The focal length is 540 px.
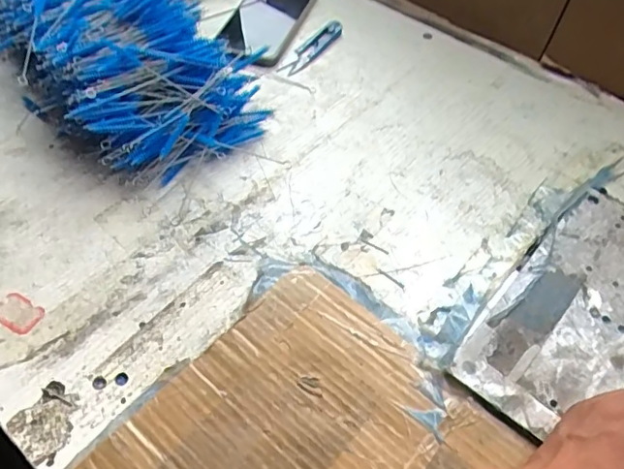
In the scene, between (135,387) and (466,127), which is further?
(466,127)

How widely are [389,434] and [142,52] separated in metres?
0.367

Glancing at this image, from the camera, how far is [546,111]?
1.822 ft

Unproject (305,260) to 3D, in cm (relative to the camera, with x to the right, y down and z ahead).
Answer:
(-0.5, 2.0, 42.7)

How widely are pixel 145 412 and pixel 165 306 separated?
7.9cm

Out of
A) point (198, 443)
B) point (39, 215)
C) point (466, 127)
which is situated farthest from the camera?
point (466, 127)

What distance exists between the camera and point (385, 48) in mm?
615

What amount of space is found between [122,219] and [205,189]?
0.074 meters

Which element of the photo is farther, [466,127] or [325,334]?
[466,127]

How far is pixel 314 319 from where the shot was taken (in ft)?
1.277

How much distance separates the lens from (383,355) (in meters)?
0.374

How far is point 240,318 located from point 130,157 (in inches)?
6.73

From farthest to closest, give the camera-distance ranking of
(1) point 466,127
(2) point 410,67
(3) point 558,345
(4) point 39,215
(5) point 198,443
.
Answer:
(2) point 410,67
(1) point 466,127
(4) point 39,215
(3) point 558,345
(5) point 198,443

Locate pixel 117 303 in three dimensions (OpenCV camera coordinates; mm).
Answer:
(-143, 51, 399)

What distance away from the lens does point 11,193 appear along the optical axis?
18.19 inches

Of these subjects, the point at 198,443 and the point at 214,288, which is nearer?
the point at 198,443

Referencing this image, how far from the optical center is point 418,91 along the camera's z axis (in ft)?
1.859

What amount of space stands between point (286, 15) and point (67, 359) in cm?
46.0

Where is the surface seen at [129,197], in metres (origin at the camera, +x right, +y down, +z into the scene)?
(-0.155, -0.032, 0.459)

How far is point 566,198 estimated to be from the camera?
0.474 metres

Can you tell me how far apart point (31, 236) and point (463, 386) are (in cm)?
34.8

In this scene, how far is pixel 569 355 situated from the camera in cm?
37.1

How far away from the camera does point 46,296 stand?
40.3cm
